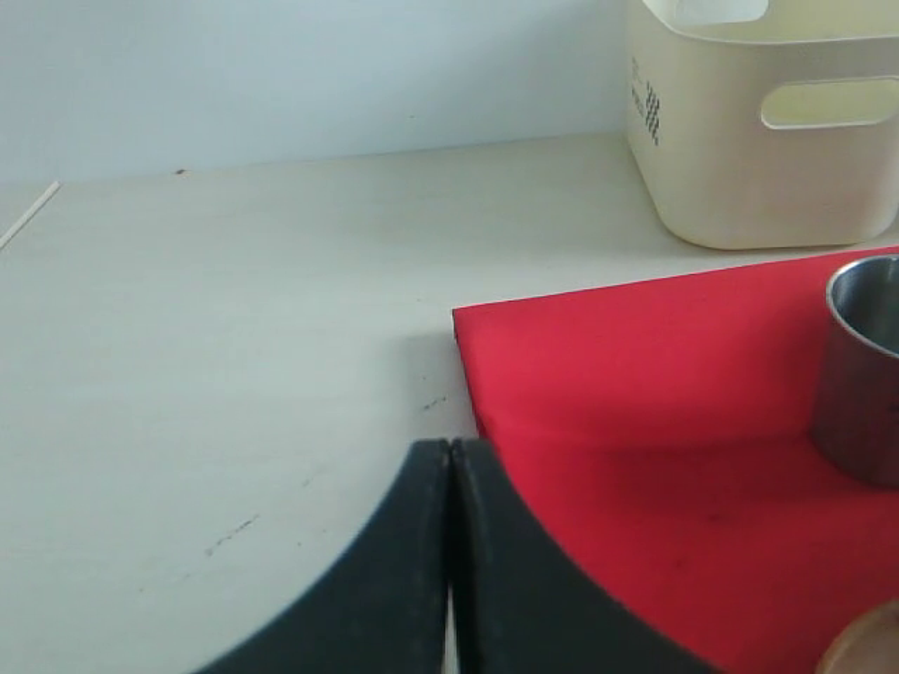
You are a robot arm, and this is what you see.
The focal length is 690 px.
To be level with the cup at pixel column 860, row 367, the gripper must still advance one hundred forty-eight millimetres.
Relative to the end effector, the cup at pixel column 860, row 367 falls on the right.
